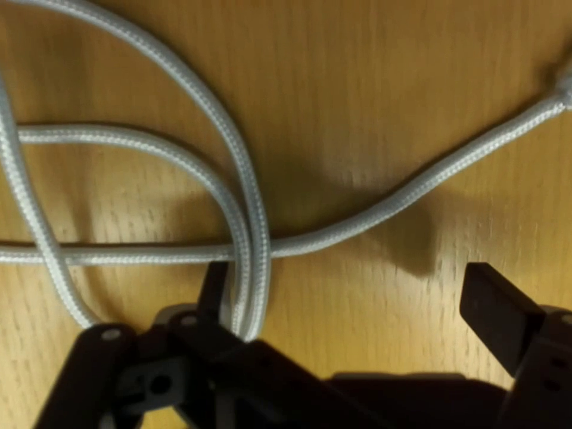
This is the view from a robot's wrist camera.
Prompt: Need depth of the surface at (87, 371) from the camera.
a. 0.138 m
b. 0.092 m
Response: b

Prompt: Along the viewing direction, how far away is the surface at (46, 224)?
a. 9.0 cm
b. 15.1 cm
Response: b

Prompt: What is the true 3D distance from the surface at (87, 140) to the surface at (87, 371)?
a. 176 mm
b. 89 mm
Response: b

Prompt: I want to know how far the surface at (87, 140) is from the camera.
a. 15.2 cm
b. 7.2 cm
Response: a

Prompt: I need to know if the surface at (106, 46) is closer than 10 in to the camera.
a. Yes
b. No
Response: a

